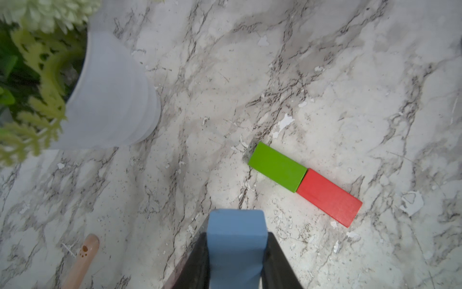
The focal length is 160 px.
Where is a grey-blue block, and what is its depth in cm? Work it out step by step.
Pixel: (242, 245)
Edge pixels: (208, 249), (265, 249)
Apparent size = 265 - 208 = 57 px
Physical size: about 2.6 cm
Depth = focal length * physical size / apparent size = 160 * 2.6 / 57 = 7.3 cm
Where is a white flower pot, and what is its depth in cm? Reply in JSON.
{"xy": [113, 105], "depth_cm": 14.4}
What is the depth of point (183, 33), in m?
0.241
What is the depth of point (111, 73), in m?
0.132
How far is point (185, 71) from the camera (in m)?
0.233
